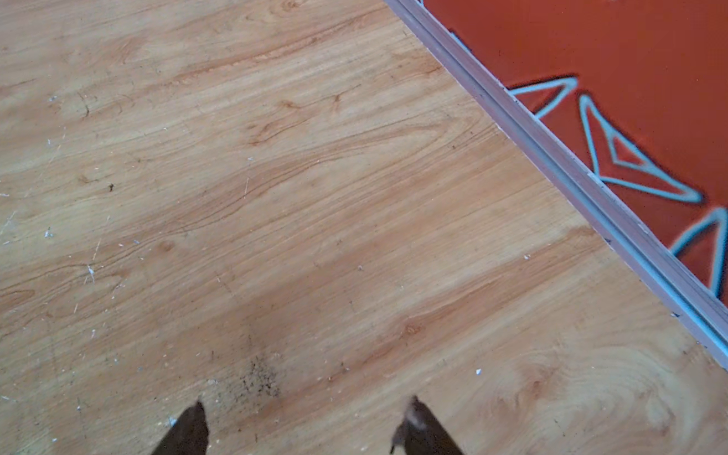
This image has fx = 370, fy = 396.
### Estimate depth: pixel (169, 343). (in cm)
20.0

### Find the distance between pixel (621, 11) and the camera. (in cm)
29.3

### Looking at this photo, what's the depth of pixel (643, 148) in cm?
32.2

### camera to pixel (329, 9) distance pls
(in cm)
34.9

